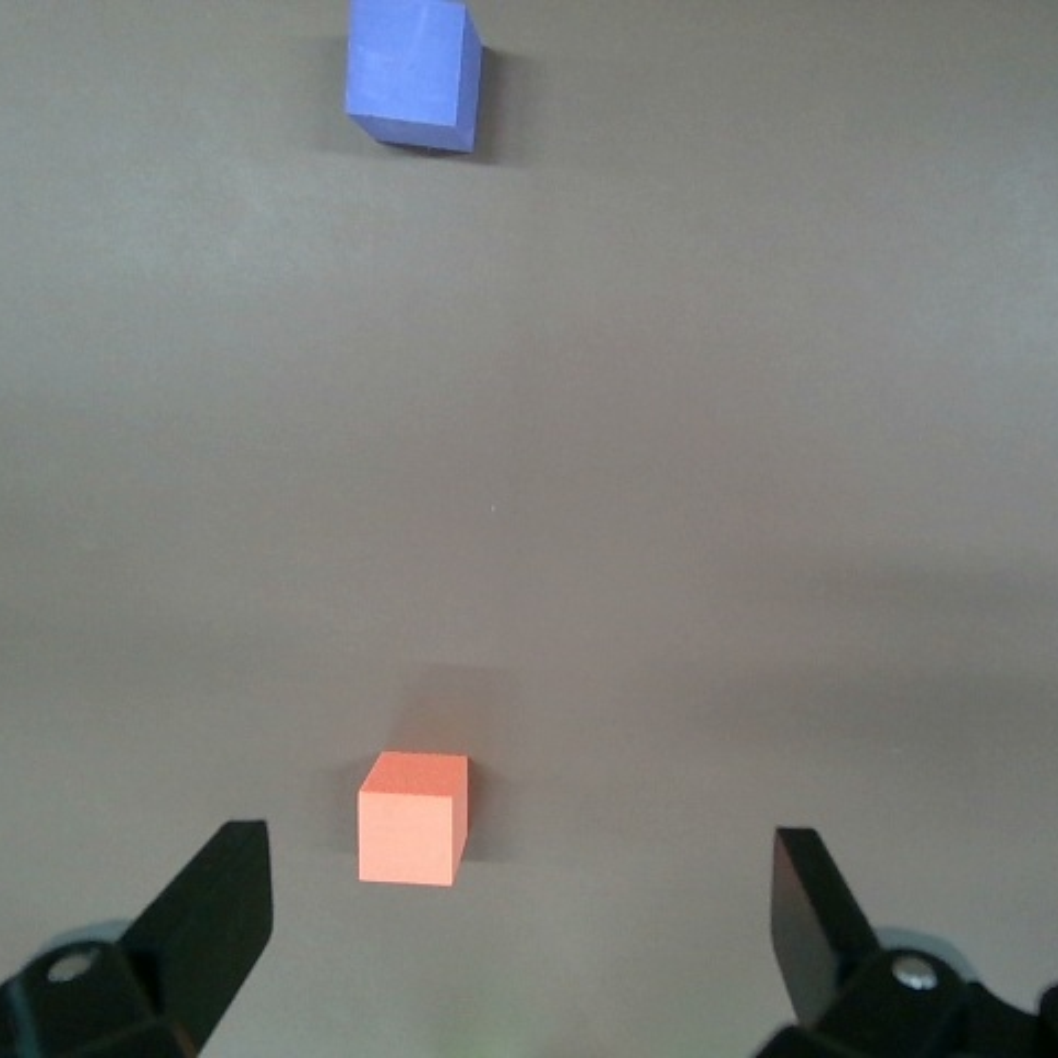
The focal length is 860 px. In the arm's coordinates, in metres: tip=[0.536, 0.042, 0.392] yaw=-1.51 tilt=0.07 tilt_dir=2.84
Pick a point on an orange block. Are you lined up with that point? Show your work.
Orange block: at (415, 818)
Going straight down, the gripper lands at: (578, 512)
Error right in the image ≈ -0.102 m
Error up in the image ≈ -0.184 m
Image right, in the arm's axes = (cos(yaw), sin(yaw)) = (cos(-1.51), sin(-1.51)) = (0.061, -0.998)
Image up, in the arm's axes = (-sin(yaw), cos(yaw)) = (0.998, 0.061)
Move = error right * image right + error up * image up = -0.102 * (0.061, -0.998) + (-0.184) * (0.998, 0.061) = (-0.190, 0.091) m
New position = tip + move = (0.536, 0.042) + (-0.190, 0.091) = (0.346, 0.133) m
Distance to move = sqrt((-0.190)^2 + 0.091^2) = 0.211 m
Lined up (within 0.02 m)? 0.211 >= 0.02, so no
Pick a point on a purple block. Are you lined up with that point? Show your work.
Purple block: at (408, 73)
Going straight down, the gripper lands at: (578, 512)
Error right in the image ≈ -0.083 m
Error up in the image ≈ 0.244 m
Image right, in the arm's axes = (cos(yaw), sin(yaw)) = (cos(-1.51), sin(-1.51)) = (0.061, -0.998)
Image up, in the arm's axes = (-sin(yaw), cos(yaw)) = (0.998, 0.061)
Move = error right * image right + error up * image up = -0.083 * (0.061, -0.998) + 0.244 * (0.998, 0.061) = (0.238, 0.098) m
New position = tip + move = (0.536, 0.042) + (0.238, 0.098) = (0.774, 0.140) m
Distance to move = sqrt(0.238^2 + 0.098^2) = 0.257 m
Lined up (within 0.02 m)? 0.257 >= 0.02, so no
